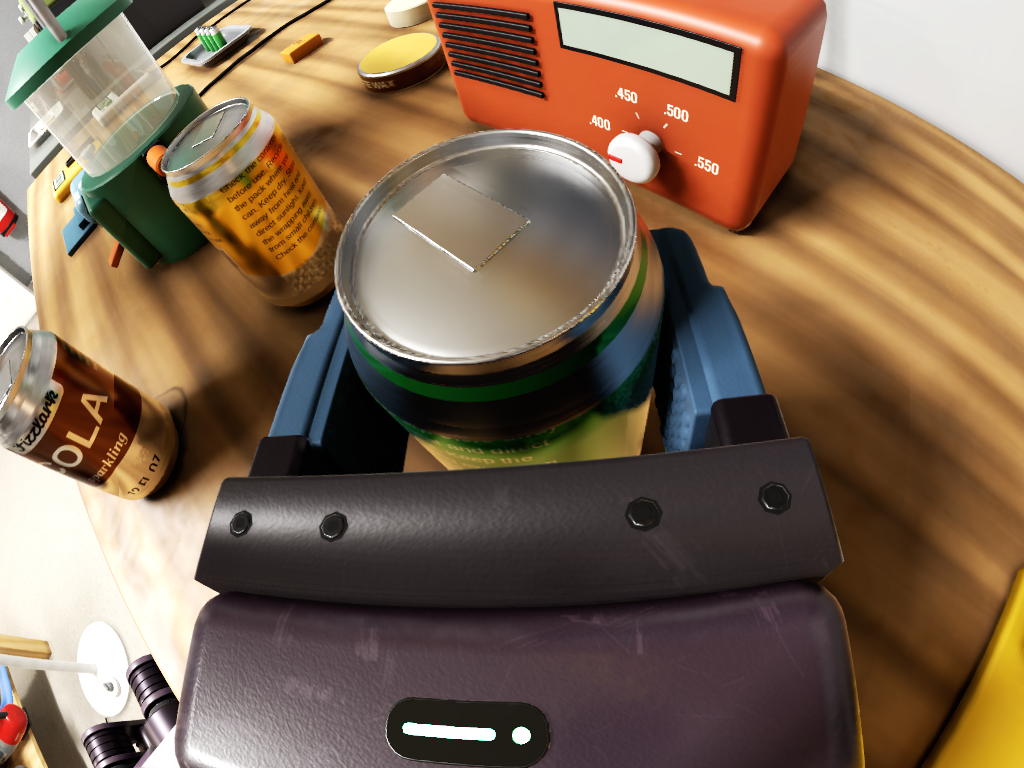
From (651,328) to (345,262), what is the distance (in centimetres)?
5.6

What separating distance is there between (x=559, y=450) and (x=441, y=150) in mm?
65

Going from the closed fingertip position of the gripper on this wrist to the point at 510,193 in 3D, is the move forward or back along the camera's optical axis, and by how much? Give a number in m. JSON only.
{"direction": "back", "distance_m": 0.040}

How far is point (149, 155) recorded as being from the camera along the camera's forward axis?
0.828 ft

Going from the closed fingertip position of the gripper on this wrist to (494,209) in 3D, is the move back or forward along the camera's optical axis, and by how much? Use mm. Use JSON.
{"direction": "back", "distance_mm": 43}

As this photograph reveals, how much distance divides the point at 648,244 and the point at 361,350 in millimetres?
54

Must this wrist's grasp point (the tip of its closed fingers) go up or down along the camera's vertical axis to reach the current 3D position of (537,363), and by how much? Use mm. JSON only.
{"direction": "down", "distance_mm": 18}

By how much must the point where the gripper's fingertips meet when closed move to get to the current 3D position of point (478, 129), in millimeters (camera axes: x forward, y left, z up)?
(205, 26, 163)

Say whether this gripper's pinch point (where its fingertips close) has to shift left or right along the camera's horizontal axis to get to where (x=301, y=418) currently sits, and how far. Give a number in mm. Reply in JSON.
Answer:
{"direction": "left", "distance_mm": 42}

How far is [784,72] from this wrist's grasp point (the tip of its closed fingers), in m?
0.156

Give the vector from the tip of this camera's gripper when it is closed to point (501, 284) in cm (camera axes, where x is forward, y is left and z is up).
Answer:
(-4.9, 0.4, -0.5)

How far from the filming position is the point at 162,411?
0.254 metres

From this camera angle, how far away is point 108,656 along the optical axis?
1077mm

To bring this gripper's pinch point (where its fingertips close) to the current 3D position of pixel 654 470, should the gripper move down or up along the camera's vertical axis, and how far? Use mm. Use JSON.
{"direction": "down", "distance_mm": 32}

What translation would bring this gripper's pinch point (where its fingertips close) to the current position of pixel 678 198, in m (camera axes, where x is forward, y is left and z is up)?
(0.128, -0.090, 0.082)

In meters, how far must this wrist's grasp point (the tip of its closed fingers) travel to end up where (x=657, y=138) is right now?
0.161

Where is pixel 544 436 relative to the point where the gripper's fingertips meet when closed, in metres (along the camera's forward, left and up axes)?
(-0.045, -0.004, -0.030)

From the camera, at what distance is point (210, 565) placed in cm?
6.7

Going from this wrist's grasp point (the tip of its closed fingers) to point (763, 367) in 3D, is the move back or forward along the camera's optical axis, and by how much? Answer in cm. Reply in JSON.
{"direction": "forward", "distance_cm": 9.1}

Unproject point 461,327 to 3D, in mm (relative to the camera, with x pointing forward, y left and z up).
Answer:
(78, 8, 9)
